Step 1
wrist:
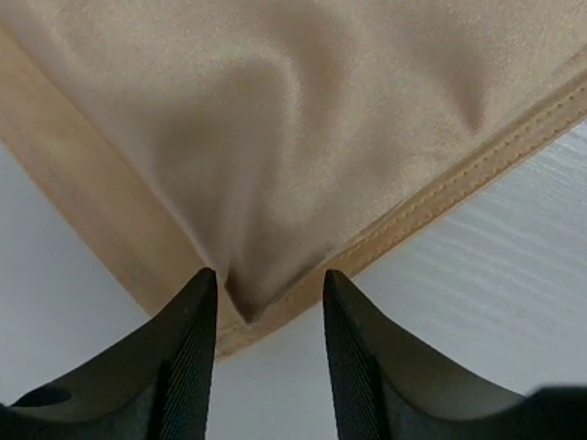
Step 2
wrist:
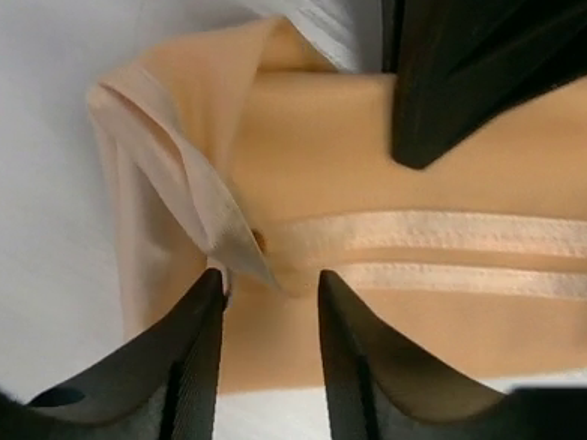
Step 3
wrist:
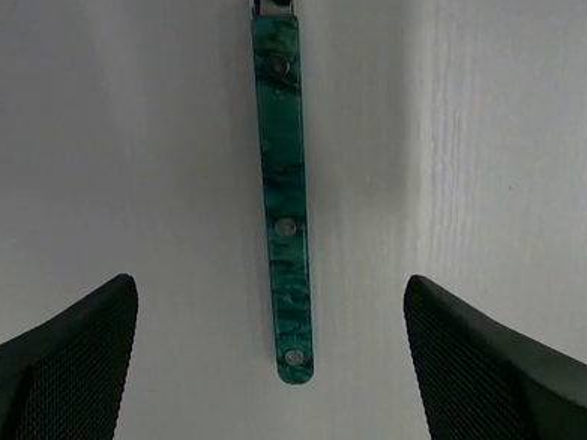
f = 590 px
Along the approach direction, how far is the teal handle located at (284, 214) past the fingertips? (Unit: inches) 1.1 inches.
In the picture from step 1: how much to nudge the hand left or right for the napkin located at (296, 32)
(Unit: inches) Right: 0.3 inches.
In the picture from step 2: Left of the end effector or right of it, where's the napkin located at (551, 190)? Right.
